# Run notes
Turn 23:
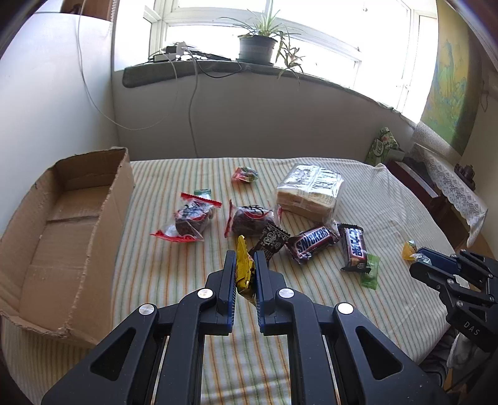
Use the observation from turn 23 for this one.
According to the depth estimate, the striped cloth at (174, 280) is 17.1 centimeters from the camera.
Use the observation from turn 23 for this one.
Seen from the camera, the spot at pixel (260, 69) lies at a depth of 52.4 centimeters.
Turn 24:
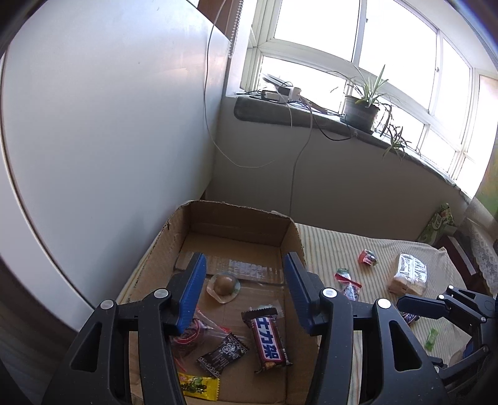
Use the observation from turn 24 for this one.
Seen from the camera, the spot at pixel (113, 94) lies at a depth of 13.6 centimeters.
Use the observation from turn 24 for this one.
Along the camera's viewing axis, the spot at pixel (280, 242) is 30.5 centimeters out.
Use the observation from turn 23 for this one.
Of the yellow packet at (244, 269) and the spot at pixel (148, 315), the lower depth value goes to the spot at pixel (148, 315).
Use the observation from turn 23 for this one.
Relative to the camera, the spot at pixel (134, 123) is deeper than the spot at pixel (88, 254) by 45.1 centimeters.
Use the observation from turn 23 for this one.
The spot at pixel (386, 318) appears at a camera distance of 14.7 centimeters.
